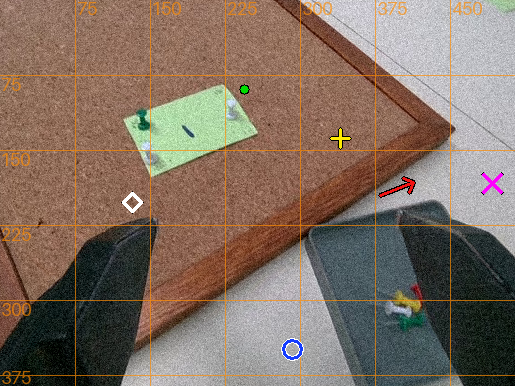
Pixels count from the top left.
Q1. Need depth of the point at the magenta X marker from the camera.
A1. Roughly 24.8 cm from the viewpoint.

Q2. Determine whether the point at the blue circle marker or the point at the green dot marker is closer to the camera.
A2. That's the point at the blue circle marker.

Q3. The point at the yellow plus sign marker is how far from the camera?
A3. It's about 24.4 cm away.

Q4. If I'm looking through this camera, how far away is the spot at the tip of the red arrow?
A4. Roughly 24.2 cm from the viewpoint.

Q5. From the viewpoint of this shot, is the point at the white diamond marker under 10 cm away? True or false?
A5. False.

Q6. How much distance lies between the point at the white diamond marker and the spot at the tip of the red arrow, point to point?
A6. That's roughly 18.2 cm.

